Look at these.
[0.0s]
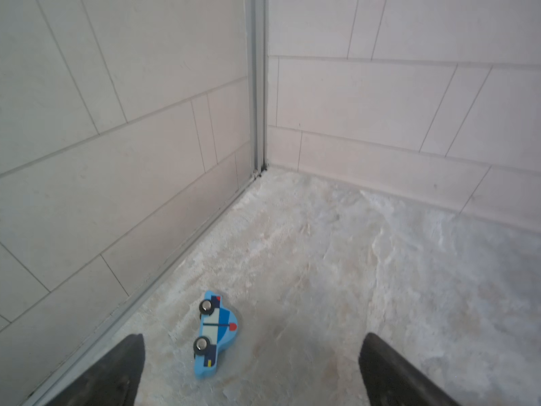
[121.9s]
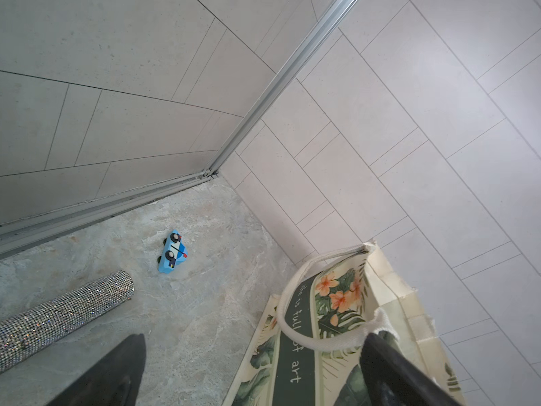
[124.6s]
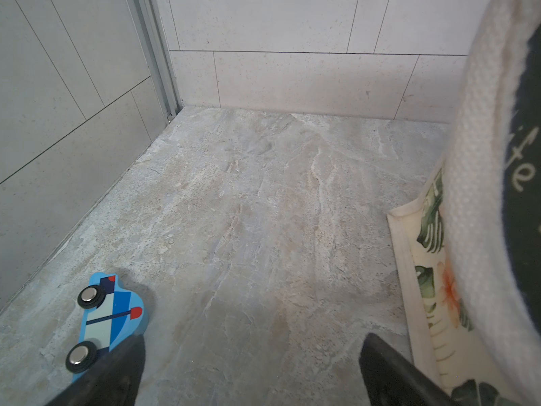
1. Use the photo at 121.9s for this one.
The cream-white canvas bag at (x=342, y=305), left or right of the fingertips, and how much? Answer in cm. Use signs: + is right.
11.6
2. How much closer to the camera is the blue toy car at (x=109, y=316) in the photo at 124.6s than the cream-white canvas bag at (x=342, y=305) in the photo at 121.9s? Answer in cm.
13.9
